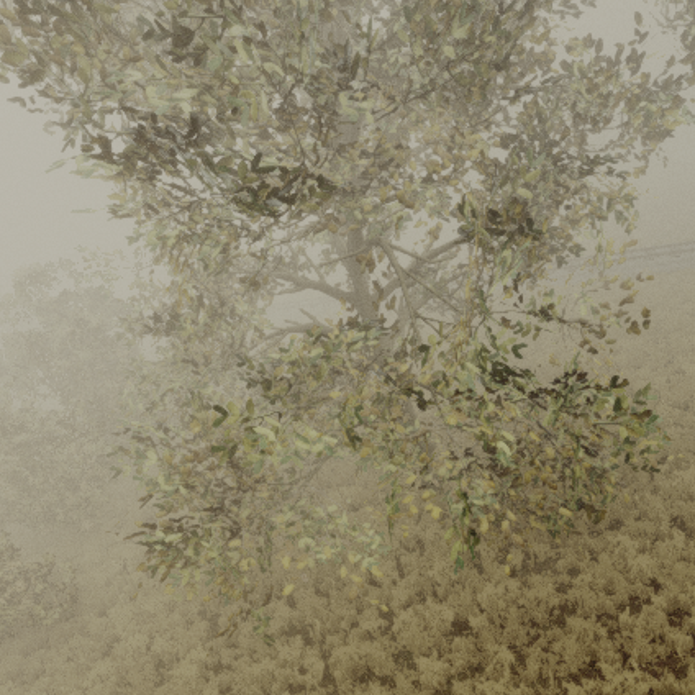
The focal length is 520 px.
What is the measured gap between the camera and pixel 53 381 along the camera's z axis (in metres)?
19.1

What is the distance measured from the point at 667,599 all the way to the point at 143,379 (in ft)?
36.3

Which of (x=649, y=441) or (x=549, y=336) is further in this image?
(x=549, y=336)

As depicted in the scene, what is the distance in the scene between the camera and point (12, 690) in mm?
11127

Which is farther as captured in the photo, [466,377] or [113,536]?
[113,536]

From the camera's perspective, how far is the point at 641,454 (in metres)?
7.37

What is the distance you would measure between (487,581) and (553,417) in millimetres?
5412

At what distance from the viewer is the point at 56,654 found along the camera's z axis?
11.4 m

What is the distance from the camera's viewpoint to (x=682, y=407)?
13.4m

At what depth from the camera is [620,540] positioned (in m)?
9.41

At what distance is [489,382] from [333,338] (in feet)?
6.93

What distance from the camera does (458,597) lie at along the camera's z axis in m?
9.56

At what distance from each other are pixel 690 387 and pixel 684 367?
1744 mm

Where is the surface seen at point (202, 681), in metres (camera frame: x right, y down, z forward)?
(-2.52, 5.89, 9.46)

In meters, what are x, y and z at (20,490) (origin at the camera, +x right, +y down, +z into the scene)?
(-9.04, 4.02, 15.41)

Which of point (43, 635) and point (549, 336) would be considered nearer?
point (43, 635)

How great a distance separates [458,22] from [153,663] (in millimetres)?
11420

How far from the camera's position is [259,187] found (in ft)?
16.2

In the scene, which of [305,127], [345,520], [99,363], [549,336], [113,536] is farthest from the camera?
[549,336]

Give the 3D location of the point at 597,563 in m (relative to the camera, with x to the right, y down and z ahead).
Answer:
(4.80, 4.13, 9.65)

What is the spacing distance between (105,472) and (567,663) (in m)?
13.5

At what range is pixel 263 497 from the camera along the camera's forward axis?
9.68 m

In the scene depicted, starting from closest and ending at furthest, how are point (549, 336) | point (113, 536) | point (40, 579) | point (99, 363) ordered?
point (40, 579) → point (113, 536) → point (99, 363) → point (549, 336)
